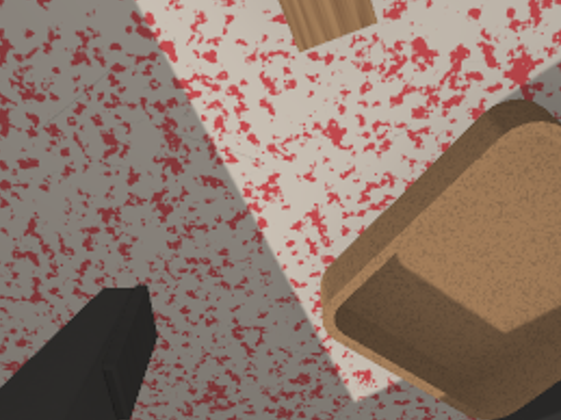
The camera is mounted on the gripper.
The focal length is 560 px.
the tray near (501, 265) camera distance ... 31.5 cm.
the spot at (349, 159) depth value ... 28.5 cm.
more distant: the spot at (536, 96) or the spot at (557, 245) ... The spot at (557, 245).
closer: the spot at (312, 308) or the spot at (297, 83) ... The spot at (297, 83).
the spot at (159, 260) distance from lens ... 32.2 cm.
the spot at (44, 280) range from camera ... 33.2 cm.
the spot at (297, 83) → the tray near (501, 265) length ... 15.9 cm.
